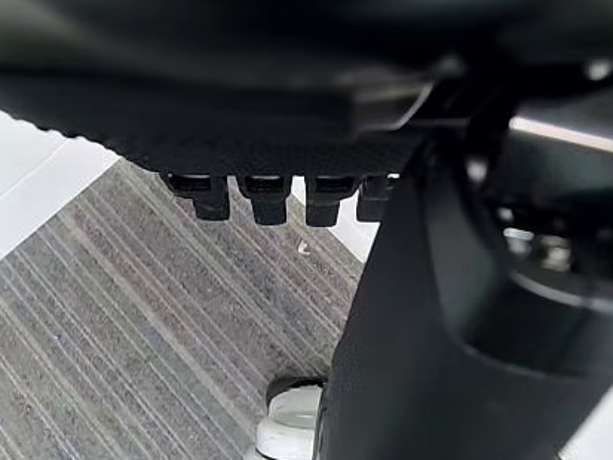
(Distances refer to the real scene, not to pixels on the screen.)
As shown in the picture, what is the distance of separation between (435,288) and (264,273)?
22.93 inches

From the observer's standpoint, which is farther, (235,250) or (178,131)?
(235,250)

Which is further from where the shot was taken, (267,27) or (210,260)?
(210,260)

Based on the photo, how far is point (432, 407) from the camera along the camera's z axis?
2.12 inches

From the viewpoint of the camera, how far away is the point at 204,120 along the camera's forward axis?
59 millimetres

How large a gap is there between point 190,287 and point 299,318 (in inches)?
6.38

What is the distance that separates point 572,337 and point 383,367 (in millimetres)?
26

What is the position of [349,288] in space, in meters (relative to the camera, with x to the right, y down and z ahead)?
(0.060, 0.082, 0.614)

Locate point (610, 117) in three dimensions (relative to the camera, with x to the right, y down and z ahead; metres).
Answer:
(0.030, -0.011, 0.048)

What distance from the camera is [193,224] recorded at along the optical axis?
0.65m

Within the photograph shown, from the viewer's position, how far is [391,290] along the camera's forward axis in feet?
0.20

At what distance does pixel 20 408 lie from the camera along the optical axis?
579 mm

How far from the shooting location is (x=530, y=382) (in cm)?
4.6

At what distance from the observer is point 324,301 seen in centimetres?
61.0

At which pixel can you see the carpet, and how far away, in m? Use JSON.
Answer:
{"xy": [18, 408], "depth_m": 0.580}

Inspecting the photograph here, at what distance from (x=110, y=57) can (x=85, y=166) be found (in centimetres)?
68.4

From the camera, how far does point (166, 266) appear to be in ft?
2.09
